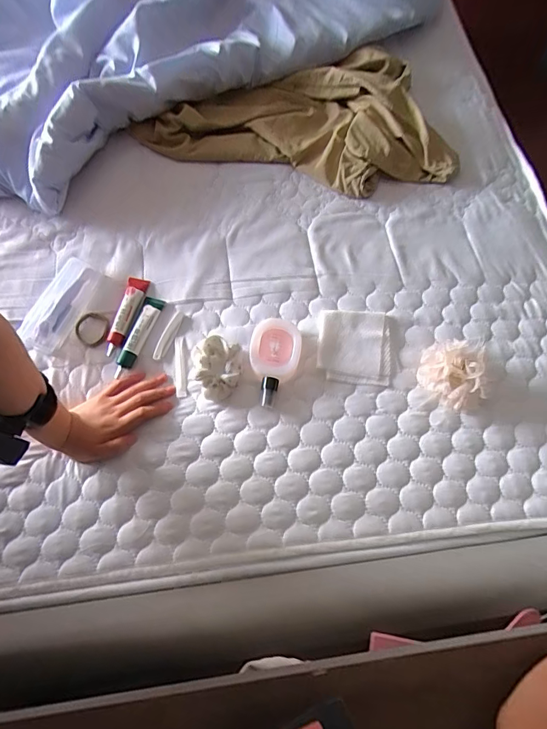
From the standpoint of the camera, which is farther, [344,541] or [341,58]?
[341,58]

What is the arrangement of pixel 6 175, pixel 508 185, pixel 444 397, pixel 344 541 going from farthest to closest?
pixel 508 185, pixel 6 175, pixel 444 397, pixel 344 541

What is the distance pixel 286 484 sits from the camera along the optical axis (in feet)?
1.705

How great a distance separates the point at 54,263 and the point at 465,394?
2.070ft

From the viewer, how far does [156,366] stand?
1.922 feet

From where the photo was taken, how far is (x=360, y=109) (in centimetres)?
74.5

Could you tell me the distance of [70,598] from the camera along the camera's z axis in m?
0.466

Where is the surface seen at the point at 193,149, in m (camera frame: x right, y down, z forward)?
(-0.140, -0.376, 0.717)

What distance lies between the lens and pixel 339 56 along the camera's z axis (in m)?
0.809

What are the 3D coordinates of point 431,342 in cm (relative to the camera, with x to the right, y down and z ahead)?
(23.1, -3.2, 60.0)

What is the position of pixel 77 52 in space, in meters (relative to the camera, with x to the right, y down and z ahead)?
(-0.339, -0.540, 0.710)

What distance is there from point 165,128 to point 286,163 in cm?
21.6

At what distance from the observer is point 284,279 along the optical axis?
0.630 metres

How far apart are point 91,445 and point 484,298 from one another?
0.602m

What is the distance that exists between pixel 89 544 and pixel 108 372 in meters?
0.224

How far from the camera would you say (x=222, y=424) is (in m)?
0.550

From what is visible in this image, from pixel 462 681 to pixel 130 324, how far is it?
0.540m

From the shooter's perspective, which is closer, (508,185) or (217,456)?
(217,456)

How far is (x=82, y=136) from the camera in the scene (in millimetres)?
654

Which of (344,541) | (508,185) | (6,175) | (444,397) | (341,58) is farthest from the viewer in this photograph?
(341,58)

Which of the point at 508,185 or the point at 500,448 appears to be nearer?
the point at 500,448

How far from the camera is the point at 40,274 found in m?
0.623

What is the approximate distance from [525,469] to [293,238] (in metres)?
0.471
